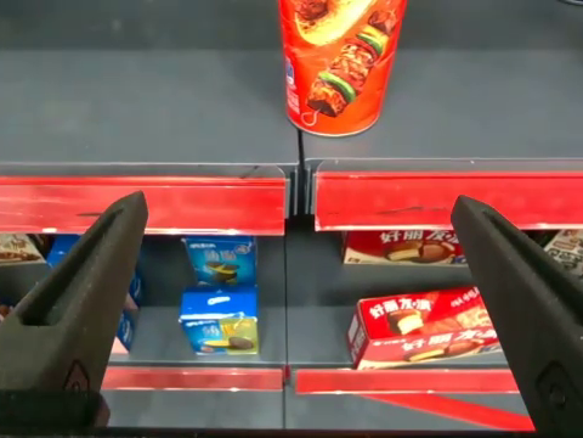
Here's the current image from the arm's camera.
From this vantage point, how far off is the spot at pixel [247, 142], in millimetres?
Estimated at 283 mm.
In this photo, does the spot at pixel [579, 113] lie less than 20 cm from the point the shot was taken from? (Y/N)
N
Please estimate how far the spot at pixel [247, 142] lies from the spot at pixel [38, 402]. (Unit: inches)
Roughly 9 in in a straight line.
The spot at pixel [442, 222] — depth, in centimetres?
Estimated at 29 cm.
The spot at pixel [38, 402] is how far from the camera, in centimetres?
Roughly 6 cm from the viewpoint.
